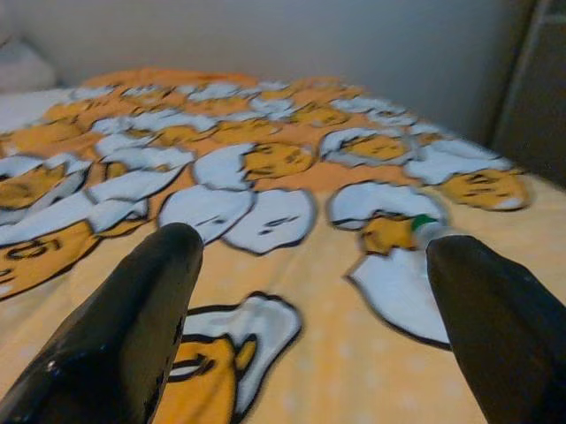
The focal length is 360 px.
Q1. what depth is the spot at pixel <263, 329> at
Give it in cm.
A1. 25.1

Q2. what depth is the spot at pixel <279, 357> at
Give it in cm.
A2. 23.4

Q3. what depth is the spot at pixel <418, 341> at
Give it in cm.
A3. 24.7

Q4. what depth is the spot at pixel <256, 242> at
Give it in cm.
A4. 34.2

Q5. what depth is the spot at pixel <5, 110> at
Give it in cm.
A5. 81.3

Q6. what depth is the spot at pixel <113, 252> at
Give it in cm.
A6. 33.3

